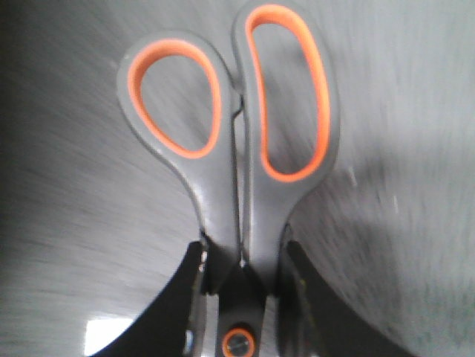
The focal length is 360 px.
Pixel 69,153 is 0.0 centimeters above the table.
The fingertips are 7.9 centimeters off the table.
